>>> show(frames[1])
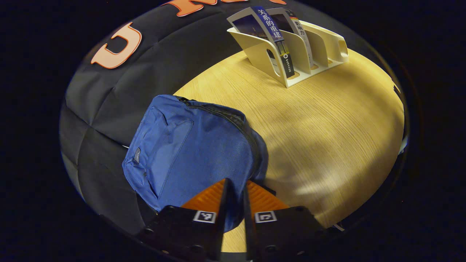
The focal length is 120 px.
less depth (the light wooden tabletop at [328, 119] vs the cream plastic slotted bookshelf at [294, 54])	the light wooden tabletop
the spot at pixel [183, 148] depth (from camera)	20.3 cm
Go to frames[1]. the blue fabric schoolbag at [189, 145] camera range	19.9 cm
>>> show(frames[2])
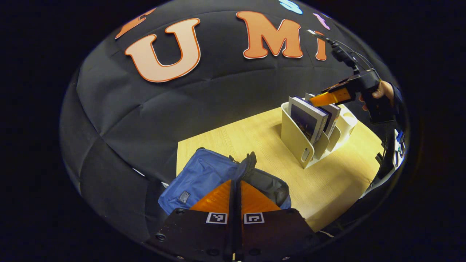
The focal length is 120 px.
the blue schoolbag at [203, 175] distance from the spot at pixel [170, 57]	50.8 cm
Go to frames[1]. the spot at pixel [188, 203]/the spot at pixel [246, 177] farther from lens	the spot at pixel [246, 177]
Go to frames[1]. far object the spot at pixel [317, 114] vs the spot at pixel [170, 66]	the spot at pixel [170, 66]
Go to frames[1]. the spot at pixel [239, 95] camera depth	31.2 cm
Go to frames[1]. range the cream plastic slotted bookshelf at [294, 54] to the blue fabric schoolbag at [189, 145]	34.2 cm
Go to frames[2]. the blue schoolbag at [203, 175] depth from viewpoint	35.5 cm
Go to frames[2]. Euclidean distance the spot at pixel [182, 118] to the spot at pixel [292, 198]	62.7 cm
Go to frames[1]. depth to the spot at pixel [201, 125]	20.5 cm
